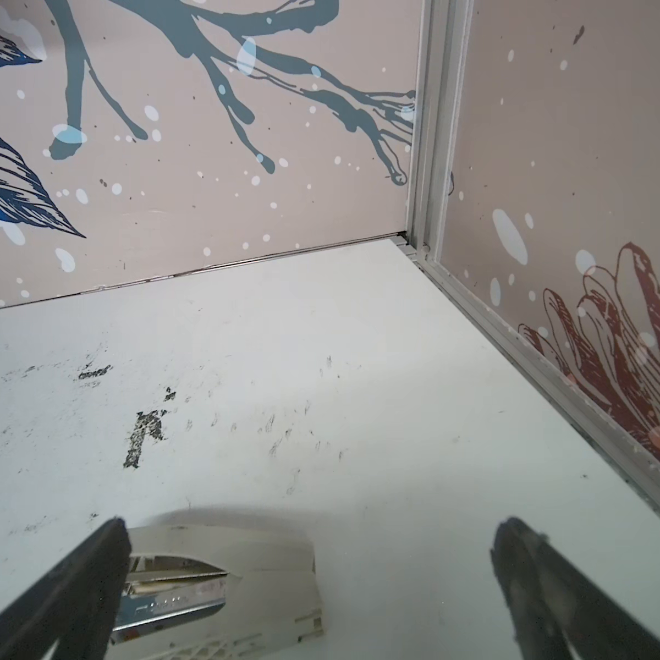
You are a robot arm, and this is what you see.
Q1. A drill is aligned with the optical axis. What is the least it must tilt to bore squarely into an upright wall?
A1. around 37 degrees

